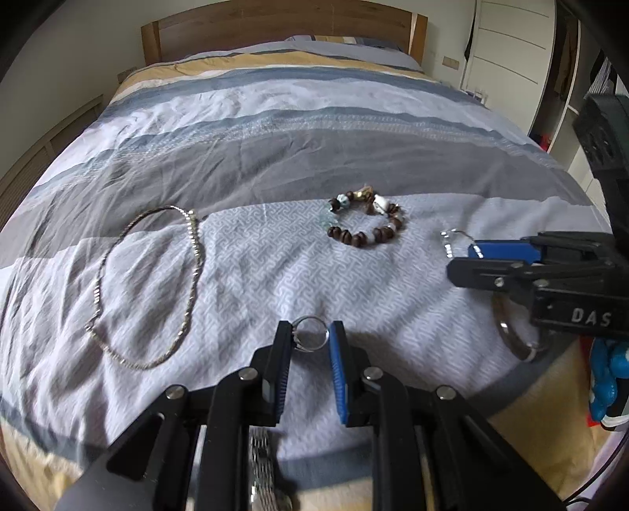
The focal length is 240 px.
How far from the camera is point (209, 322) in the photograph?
0.132 metres

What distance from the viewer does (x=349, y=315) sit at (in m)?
0.139

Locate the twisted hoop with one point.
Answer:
[452,240]

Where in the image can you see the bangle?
[511,338]

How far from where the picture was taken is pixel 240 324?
0.133 m

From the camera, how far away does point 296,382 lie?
0.116 m

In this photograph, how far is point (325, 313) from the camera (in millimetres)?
139

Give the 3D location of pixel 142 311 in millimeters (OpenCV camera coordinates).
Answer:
(-111, 31, 130)

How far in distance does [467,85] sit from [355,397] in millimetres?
2274

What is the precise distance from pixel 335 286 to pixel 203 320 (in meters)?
0.084

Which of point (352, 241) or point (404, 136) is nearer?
point (352, 241)

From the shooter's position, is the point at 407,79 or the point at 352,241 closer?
the point at 352,241

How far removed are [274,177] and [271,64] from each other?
0.951 m

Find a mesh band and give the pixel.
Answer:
(262, 468)

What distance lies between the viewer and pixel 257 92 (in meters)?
0.440

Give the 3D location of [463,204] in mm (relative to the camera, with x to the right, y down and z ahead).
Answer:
(160, -63, 213)

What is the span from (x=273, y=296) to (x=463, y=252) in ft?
0.513

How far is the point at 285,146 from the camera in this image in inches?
10.21

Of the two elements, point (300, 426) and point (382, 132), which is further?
point (382, 132)

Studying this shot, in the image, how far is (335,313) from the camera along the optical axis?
13.9cm
